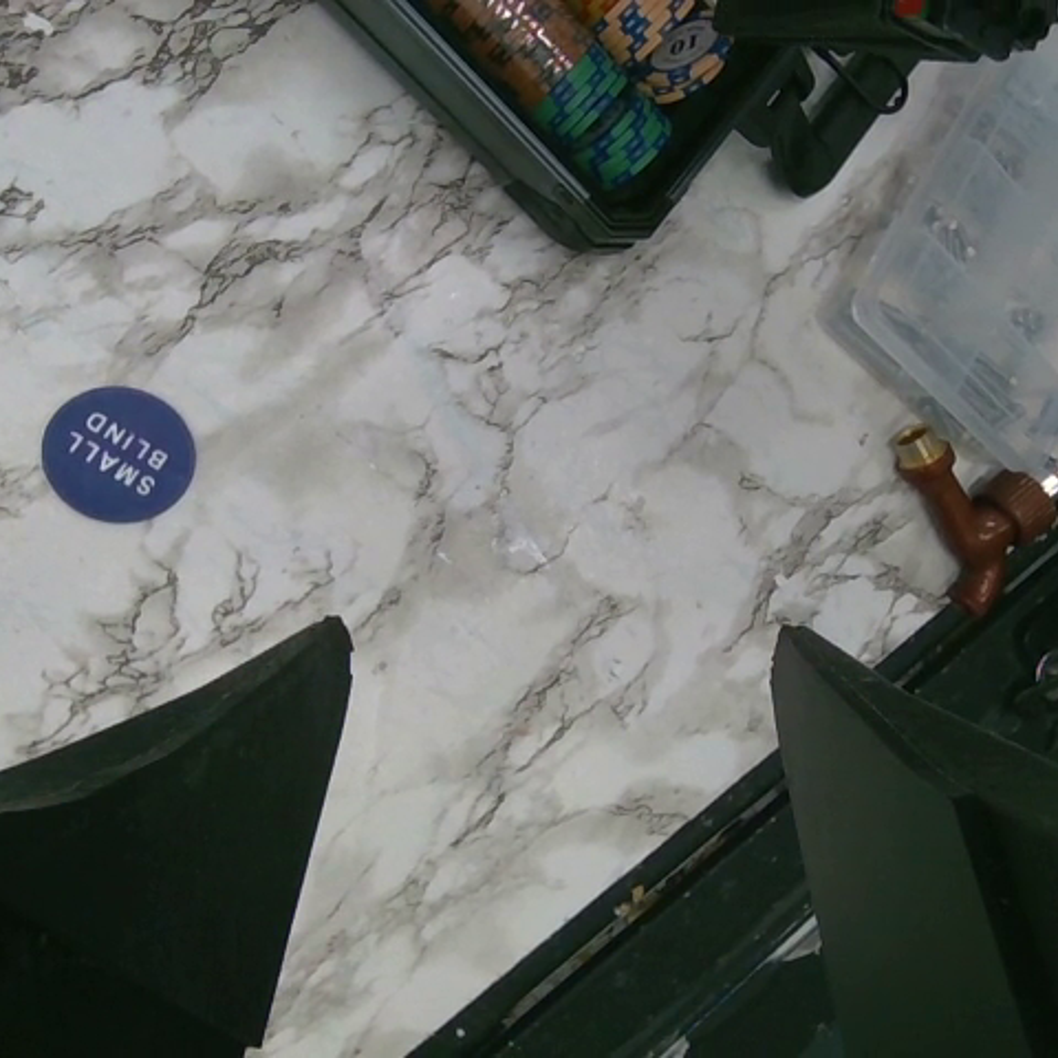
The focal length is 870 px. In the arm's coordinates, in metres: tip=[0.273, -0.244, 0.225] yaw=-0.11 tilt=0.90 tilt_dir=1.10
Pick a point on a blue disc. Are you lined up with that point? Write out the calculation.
Blue disc: at (117, 452)
Going straight down, the gripper lands at: (364, 561)
Gap right in the image: about -0.085 m
Gap up in the image: about 0.041 m
Image right, in the arm's axes = (cos(yaw), sin(yaw)) = (cos(-0.11), sin(-0.11)) = (0.994, -0.110)
Image up, in the arm's axes = (-sin(yaw), cos(yaw)) = (0.110, 0.994)
Move = gap right * image right + gap up * image up = -0.085 * (0.994, -0.110) + 0.041 * (0.110, 0.994) = (-0.080, 0.050) m
Target = tip + move = (0.273, -0.244) + (-0.080, 0.050) = (0.193, -0.194) m
Length of the move = sqrt((-0.080)^2 + 0.050^2) = 0.094 m
Lined up (within 0.02 m)? 0.094 >= 0.02, so no
